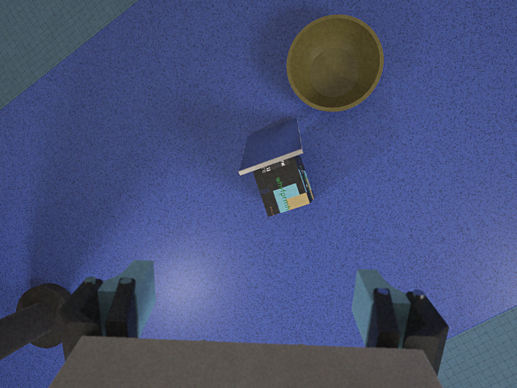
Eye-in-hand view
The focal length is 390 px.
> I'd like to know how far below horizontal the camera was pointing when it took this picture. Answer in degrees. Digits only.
79
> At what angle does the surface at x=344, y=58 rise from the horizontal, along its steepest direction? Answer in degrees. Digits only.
0
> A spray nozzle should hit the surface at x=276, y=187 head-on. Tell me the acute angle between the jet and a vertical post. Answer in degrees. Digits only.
0
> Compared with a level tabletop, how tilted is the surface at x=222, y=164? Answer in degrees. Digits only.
0
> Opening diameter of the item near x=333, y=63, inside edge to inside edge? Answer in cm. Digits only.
10
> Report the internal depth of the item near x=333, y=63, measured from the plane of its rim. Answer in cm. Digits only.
4
